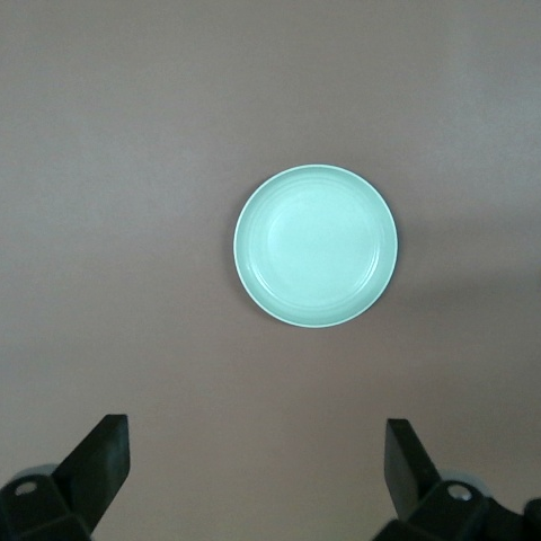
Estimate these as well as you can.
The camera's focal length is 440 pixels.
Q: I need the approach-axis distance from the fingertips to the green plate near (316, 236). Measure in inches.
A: ~15.6 in
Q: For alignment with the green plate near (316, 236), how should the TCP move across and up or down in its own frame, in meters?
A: right: 0.048 m, up: 0.077 m
